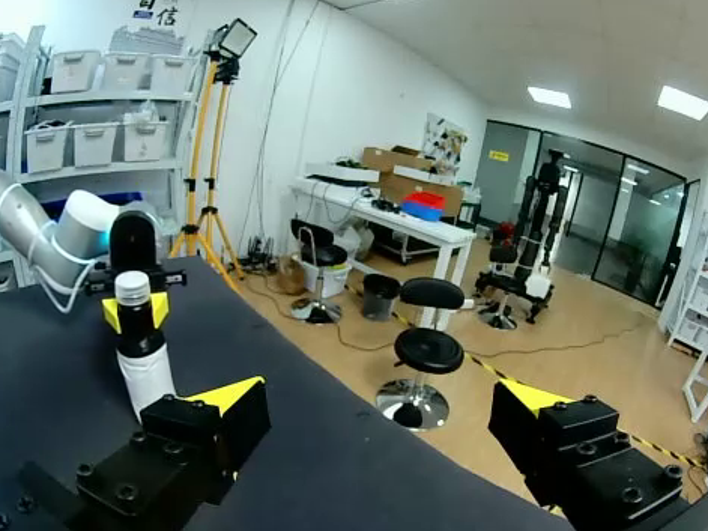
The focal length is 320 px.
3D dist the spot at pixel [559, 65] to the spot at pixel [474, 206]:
7.2ft.
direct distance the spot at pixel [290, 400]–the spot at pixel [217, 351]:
0.6ft.
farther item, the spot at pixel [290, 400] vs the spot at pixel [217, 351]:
The spot at pixel [217, 351].
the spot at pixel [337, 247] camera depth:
6.6ft.
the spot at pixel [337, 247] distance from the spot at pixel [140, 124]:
4.7ft.
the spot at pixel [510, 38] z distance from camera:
7.0ft.
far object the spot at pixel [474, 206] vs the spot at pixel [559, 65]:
The spot at pixel [474, 206].
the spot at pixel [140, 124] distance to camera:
4.4ft.
